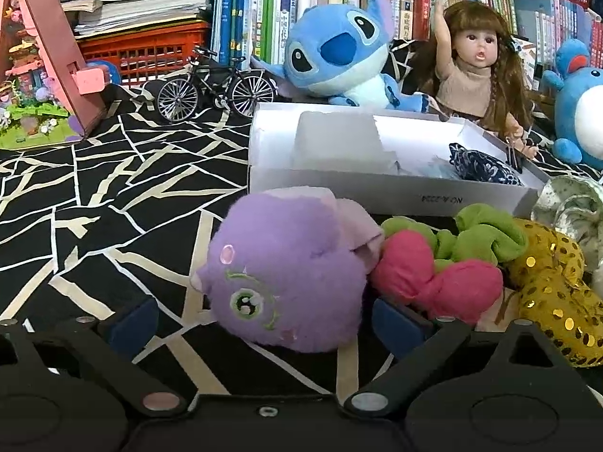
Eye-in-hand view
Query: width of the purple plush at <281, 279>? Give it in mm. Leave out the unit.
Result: 74
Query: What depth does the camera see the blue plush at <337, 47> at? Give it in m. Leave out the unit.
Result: 0.405
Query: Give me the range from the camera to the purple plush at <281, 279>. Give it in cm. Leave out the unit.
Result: 14.9
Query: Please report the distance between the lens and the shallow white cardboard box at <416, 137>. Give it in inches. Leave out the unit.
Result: 17.0
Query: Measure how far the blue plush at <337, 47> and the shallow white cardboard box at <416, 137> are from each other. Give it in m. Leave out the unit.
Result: 0.155
